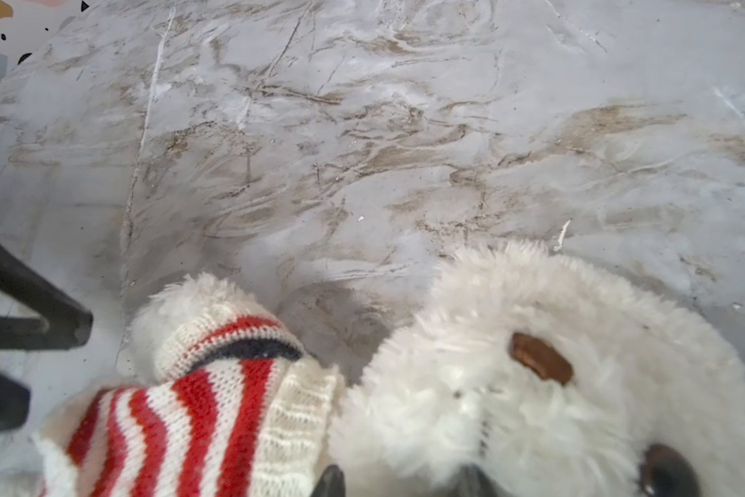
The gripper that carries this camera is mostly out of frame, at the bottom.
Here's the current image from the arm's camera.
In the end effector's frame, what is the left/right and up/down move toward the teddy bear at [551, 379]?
right: 1.4 inches; up: 0.8 inches
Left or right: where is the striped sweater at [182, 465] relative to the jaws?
left
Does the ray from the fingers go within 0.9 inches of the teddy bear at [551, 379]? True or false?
false
